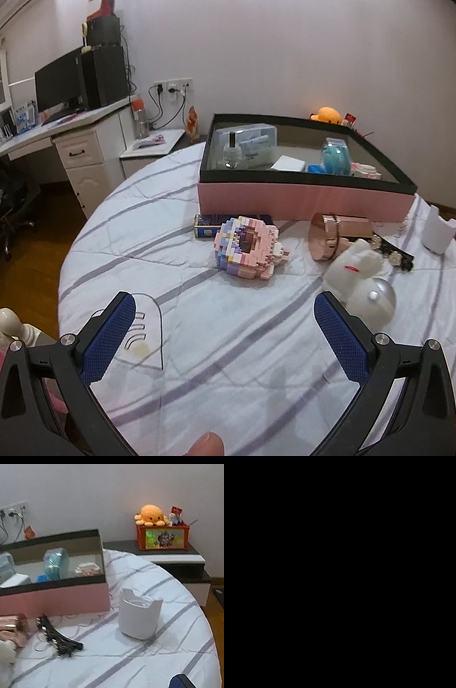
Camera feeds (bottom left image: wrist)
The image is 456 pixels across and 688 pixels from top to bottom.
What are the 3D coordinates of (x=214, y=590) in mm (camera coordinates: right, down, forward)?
(850, 78, 1560)

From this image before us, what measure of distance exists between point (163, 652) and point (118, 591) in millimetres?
140

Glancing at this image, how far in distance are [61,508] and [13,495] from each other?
1.194 feet

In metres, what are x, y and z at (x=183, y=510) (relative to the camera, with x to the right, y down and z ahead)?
(0.524, -0.493, 1.389)

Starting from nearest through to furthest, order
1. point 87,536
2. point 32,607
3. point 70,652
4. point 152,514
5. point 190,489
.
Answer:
1. point 70,652
2. point 32,607
3. point 87,536
4. point 152,514
5. point 190,489

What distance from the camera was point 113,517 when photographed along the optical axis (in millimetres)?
1413

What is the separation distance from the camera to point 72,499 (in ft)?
4.396

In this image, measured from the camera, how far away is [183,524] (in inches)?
50.91

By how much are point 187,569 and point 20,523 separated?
118.2 cm

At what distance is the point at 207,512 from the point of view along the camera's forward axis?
54.77 inches

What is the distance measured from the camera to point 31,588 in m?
0.271

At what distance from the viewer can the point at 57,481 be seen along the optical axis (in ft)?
4.184

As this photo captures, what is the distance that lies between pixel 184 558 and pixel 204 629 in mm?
991

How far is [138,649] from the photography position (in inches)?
8.96

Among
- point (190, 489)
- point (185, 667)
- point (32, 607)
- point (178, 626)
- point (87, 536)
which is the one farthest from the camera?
point (190, 489)

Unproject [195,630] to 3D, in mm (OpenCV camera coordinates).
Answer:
(112, 66, 248)

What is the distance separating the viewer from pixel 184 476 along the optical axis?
4.187 ft

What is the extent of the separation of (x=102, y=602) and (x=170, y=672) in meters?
0.138

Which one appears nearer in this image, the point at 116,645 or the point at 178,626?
the point at 116,645

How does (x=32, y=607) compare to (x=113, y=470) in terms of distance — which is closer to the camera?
(x=32, y=607)

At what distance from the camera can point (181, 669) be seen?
0.198 m

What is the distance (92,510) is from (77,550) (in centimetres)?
98.1

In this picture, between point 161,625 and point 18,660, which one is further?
point 161,625
